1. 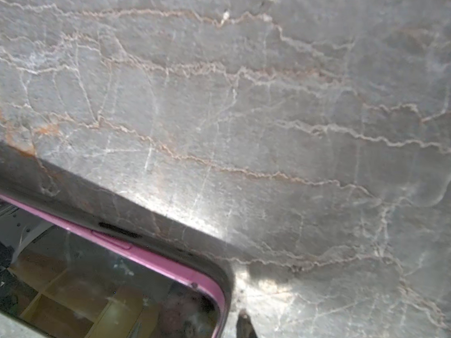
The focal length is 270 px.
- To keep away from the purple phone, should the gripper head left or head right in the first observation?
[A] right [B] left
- [A]
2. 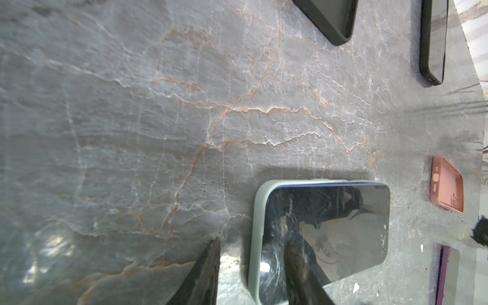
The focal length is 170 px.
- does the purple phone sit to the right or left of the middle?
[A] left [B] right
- [B]
